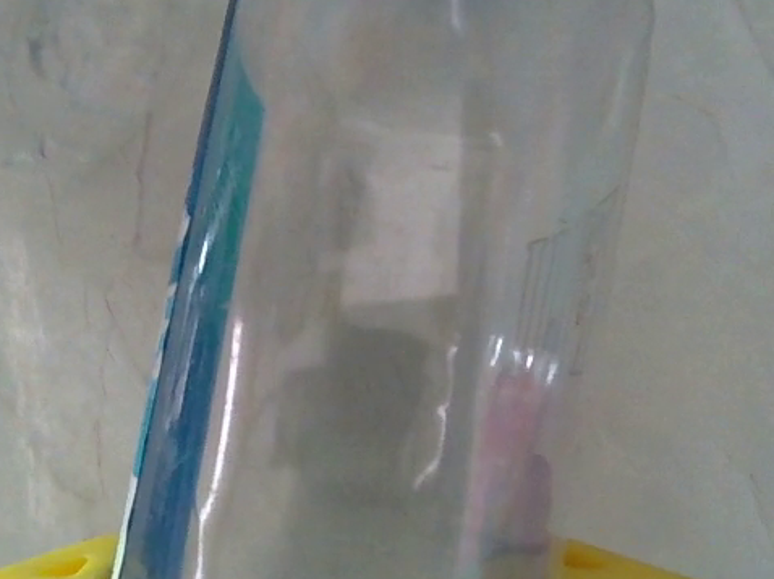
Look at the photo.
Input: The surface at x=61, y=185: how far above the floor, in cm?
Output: Its height is 0.0 cm.
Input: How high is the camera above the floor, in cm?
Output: The camera is at 12.6 cm.
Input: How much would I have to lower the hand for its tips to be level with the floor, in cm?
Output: The drop is 3.1 cm.
